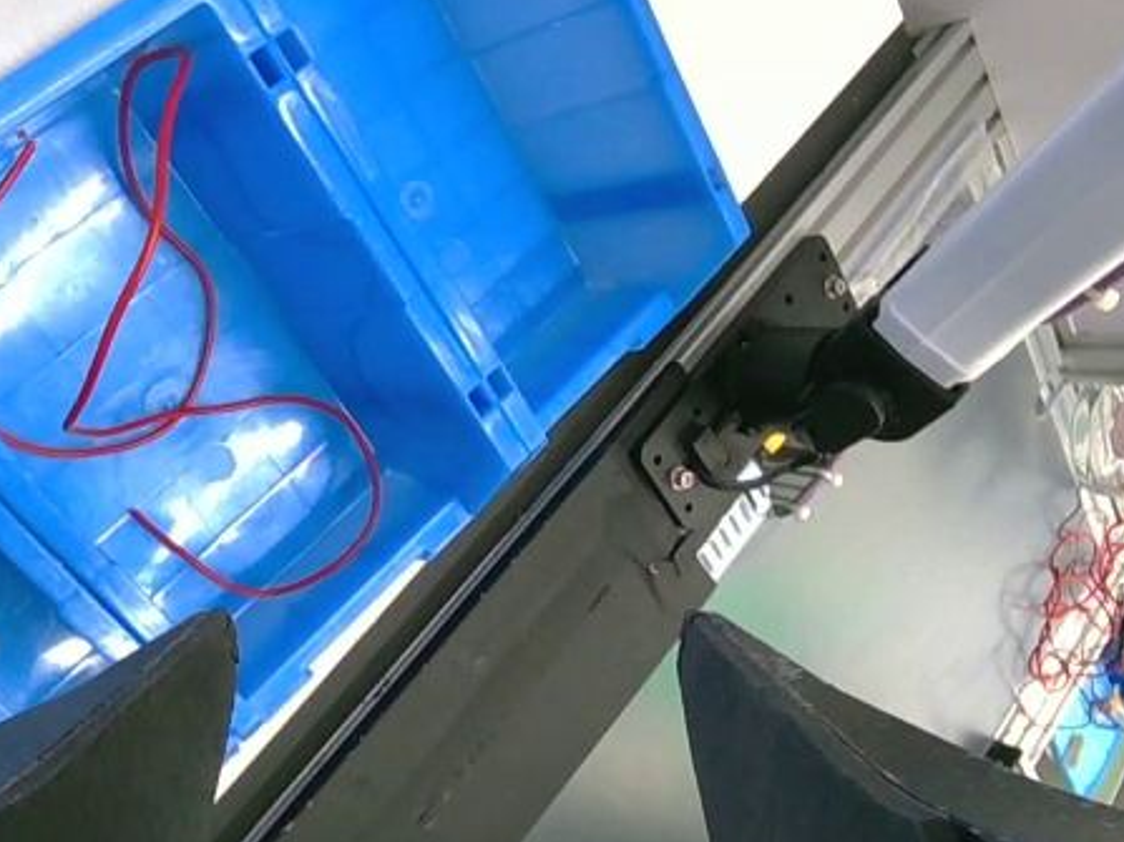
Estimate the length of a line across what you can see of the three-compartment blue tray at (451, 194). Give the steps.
Actual size ≈ 20.5 cm
Edges: (84, 29), (519, 465)
Size in the image = √((519 - 84)² + (465 - 29)²) = 616 px
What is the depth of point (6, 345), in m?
0.38
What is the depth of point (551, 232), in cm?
50.9
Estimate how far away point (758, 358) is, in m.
0.56
